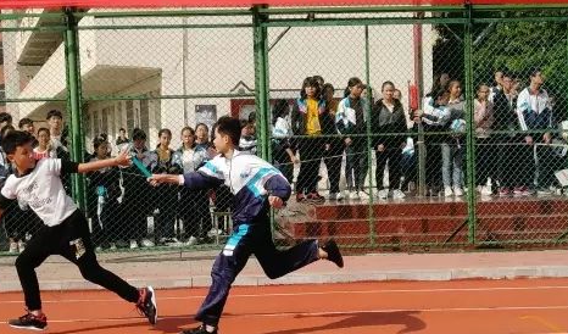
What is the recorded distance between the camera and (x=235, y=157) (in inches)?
280

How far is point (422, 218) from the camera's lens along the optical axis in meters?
11.9

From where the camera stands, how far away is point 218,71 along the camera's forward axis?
17.6 metres

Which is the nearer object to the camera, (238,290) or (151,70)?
(238,290)

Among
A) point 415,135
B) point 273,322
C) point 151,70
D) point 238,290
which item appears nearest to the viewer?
point 273,322

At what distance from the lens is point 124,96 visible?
35.3ft

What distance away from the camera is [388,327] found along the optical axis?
7866 mm

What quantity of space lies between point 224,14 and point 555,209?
17.2 ft

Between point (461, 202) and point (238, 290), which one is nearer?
point (238, 290)

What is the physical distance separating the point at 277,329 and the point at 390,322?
3.49 ft

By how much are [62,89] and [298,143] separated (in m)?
10.1

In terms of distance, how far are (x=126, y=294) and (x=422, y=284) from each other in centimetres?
371

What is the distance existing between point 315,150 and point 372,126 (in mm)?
945

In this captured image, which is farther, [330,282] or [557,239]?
[557,239]

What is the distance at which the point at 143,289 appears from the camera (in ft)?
25.7

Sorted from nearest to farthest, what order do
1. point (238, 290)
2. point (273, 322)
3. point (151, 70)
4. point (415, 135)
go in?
point (273, 322) → point (238, 290) → point (415, 135) → point (151, 70)

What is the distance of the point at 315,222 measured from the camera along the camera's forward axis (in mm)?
11666

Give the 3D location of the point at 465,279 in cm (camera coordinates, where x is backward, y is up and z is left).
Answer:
(-1020, -129, -207)

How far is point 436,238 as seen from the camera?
11.9 m

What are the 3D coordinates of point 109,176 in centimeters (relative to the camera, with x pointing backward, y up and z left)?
(-1138, -12, 230)

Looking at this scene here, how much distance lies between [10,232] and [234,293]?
3.67 metres

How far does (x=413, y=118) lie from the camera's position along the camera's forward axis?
1214cm

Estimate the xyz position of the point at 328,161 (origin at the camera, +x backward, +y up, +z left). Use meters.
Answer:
(-11.74, 0.08, -0.59)
